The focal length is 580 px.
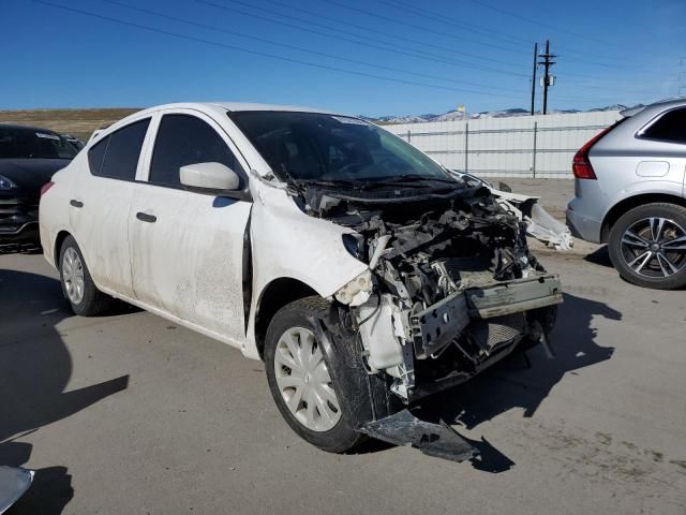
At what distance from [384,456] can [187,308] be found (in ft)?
5.45

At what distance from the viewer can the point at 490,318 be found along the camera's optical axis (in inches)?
125

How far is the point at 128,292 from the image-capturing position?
453 cm

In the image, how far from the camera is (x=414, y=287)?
282 cm

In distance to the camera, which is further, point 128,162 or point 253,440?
point 128,162

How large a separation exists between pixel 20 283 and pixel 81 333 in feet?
7.85

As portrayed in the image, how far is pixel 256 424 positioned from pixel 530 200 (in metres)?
2.31

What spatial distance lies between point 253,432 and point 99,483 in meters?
0.82

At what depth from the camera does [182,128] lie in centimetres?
414

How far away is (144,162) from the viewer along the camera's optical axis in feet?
14.4

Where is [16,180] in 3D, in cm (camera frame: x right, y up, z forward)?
(-460, 108, 816)

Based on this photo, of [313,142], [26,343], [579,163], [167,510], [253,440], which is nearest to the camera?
[167,510]

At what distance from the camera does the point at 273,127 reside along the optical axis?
3.92m

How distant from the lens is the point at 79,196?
5.07m

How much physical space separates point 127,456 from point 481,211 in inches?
97.6

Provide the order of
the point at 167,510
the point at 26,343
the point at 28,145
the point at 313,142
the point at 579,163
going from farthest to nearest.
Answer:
the point at 28,145
the point at 579,163
the point at 26,343
the point at 313,142
the point at 167,510

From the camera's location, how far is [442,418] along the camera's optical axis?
327 centimetres

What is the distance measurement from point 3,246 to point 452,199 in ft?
23.1

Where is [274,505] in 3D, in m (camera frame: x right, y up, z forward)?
(-0.31, -1.13, 2.63)

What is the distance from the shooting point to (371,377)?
2.78 m

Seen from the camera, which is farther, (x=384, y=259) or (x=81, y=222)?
(x=81, y=222)

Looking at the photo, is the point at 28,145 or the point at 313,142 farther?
the point at 28,145

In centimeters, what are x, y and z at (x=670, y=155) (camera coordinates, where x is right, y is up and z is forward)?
(326, 102, 577)
